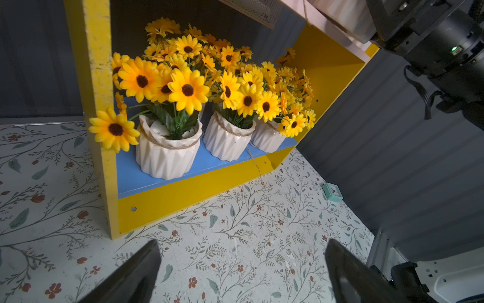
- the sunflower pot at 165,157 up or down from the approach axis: down
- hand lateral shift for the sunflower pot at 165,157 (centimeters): 10 to the left
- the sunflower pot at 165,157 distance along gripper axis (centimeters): 14
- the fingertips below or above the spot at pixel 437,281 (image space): above
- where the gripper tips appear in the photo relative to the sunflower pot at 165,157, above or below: below
